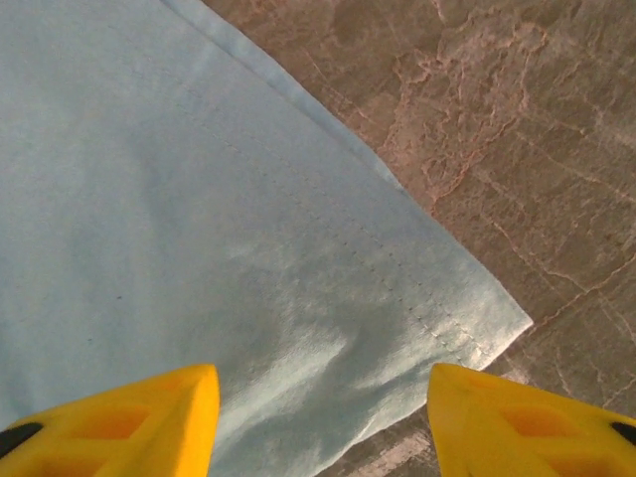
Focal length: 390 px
So which is further, the spot at pixel x=545, y=407 or the cloth seen at x=199, y=229?
=> That's the cloth seen at x=199, y=229.
Checking: how far is the spot at pixel x=572, y=300 from my camera right now, in centimetres? Roughly is fine.
=> 11 centimeters, roughly.
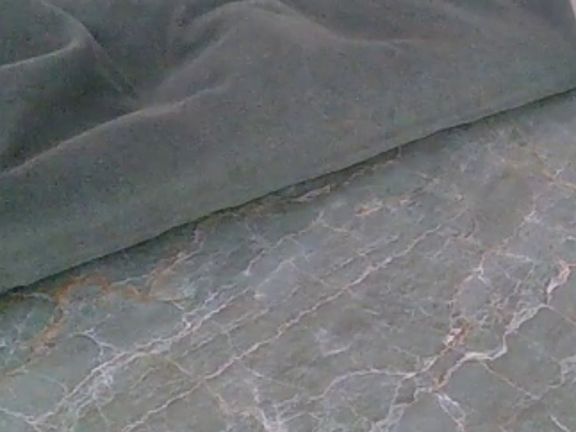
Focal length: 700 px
So which is further, the spot at pixel x=170, y=366 or the spot at pixel x=161, y=16?
=> That's the spot at pixel x=161, y=16.
Checking: how far is the folded dark grey t-shirt seen at x=188, y=43 from my camera right now, in centimetres? Roughly is fine.
=> 26 centimeters, roughly.
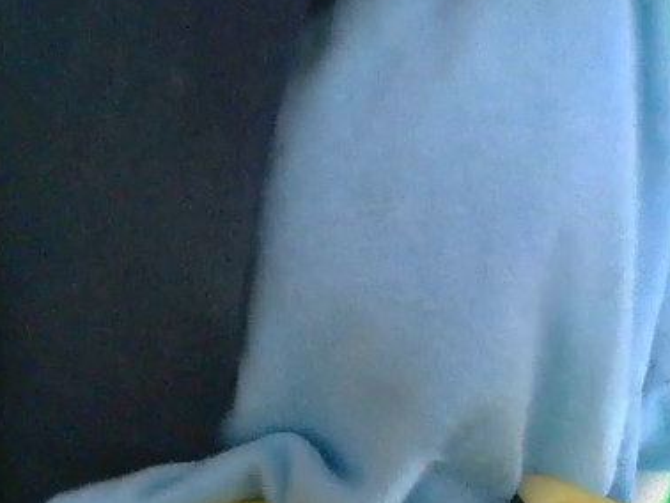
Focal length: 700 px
Checking: how far is the light blue t-shirt seen at x=463, y=238 from my camera right now, in centimetres? Roughly is fine.
=> 8 centimeters, roughly.
